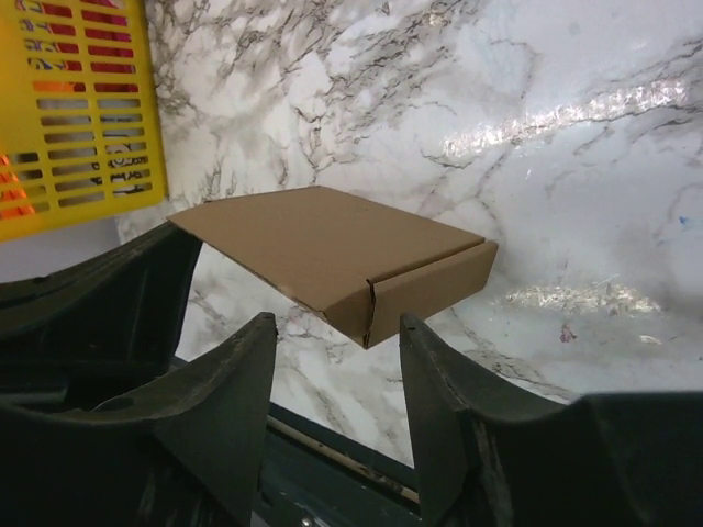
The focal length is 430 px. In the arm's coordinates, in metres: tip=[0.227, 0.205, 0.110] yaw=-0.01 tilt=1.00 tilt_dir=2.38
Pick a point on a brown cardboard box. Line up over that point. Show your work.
Brown cardboard box: at (359, 260)
Spot straight below the gripper: (359, 315)
Offset right in the picture ≈ -0.015 m
Offset up in the picture ≈ 0.015 m
Picture right, in the arm's axes = (cos(yaw), sin(yaw)) = (cos(-0.01), sin(-0.01)) = (1.000, -0.010)
Picture up, in the arm's axes = (-sin(yaw), cos(yaw)) = (0.010, 1.000)
Move = offset right × picture right + offset up × picture up = -0.015 × (1.000, -0.010) + 0.015 × (0.010, 1.000) = (-0.015, 0.015) m
New position = tip + move = (0.227, 0.205) + (-0.015, 0.015) = (0.212, 0.220) m
Length of the move = √((-0.015)² + 0.015²) = 0.021 m
Lined up to begin with (within 0.02 m)? 0.021 ≥ 0.02, so no
